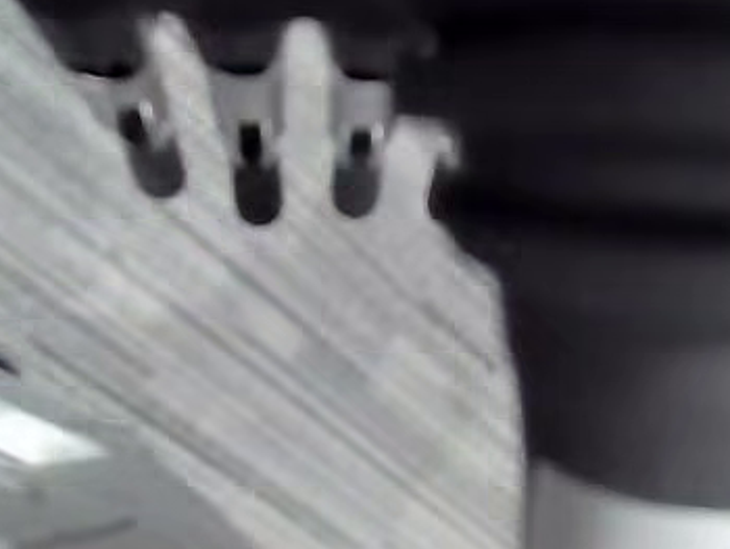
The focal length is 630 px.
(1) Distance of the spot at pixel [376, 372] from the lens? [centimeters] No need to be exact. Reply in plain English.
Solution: Maybe 61 cm.
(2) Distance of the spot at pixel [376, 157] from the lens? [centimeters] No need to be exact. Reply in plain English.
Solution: Maybe 18 cm.
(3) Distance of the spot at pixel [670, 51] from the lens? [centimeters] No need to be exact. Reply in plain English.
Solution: Maybe 5 cm.
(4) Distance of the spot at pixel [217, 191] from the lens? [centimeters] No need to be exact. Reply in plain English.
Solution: Maybe 56 cm.
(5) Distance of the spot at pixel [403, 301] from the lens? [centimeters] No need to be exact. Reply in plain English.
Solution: Maybe 63 cm.
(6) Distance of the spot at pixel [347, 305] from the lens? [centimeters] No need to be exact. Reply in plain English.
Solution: Maybe 60 cm.
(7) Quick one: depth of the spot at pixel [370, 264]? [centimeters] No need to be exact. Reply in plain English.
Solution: Estimated at 61 cm.
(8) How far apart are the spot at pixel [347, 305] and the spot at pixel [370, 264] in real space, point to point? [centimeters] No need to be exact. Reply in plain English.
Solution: approx 5 cm
